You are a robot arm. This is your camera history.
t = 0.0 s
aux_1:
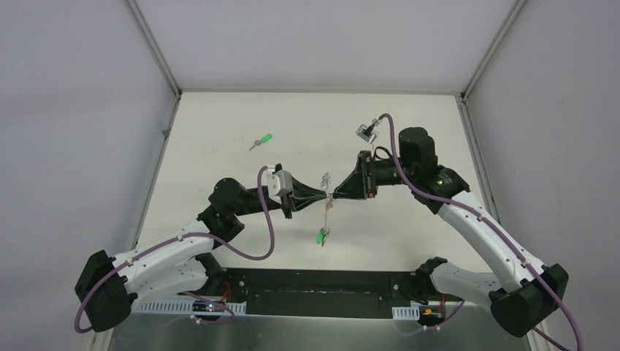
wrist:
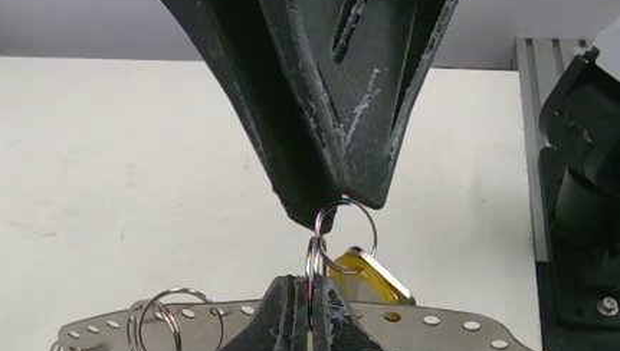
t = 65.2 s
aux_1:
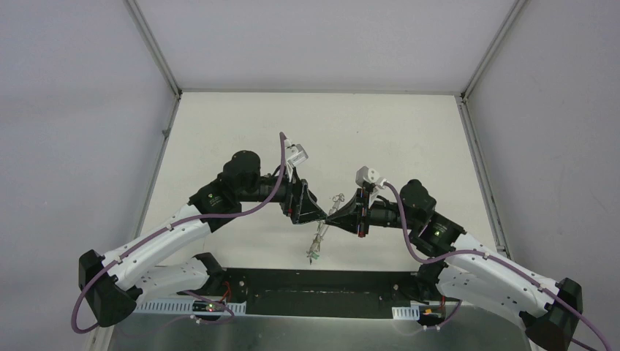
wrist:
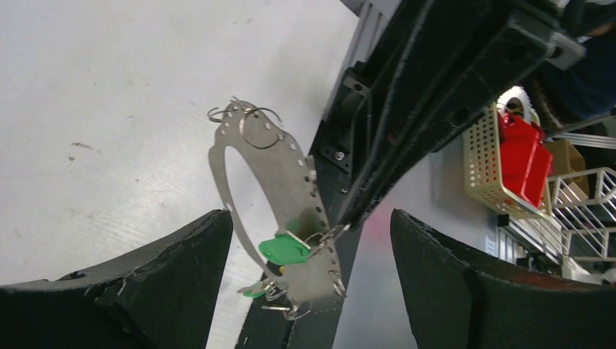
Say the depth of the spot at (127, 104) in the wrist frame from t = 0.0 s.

About 69.1cm.

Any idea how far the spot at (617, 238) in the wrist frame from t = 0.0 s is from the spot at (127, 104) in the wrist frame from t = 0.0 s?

About 50.3cm.

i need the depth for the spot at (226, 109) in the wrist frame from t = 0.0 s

About 66.5cm.

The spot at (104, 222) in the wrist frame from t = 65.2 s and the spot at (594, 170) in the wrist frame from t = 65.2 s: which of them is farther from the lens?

The spot at (594, 170) in the wrist frame from t = 65.2 s.

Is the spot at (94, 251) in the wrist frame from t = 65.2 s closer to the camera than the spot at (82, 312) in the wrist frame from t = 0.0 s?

Yes.

